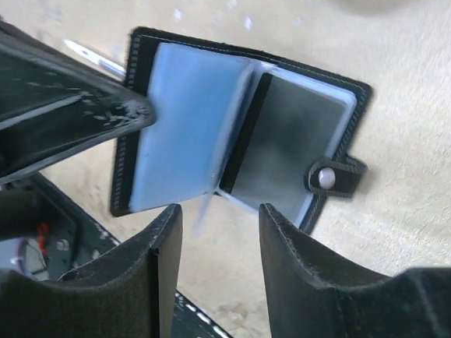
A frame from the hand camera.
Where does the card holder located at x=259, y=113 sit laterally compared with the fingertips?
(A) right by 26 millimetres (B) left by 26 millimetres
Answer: A
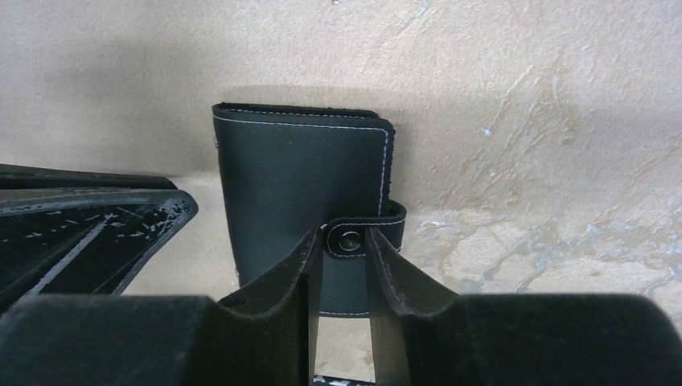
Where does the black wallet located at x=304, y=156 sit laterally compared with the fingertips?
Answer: left by 16 millimetres
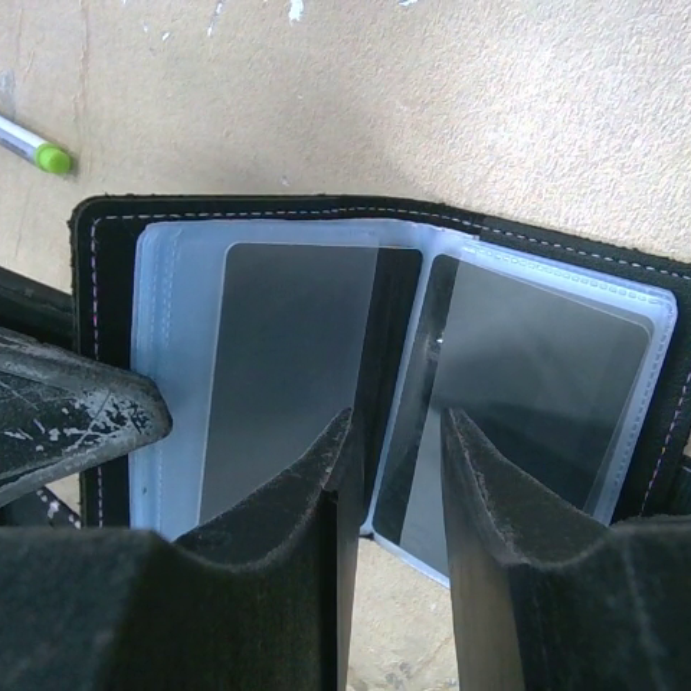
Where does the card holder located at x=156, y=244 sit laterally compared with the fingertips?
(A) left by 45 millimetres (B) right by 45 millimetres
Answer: A
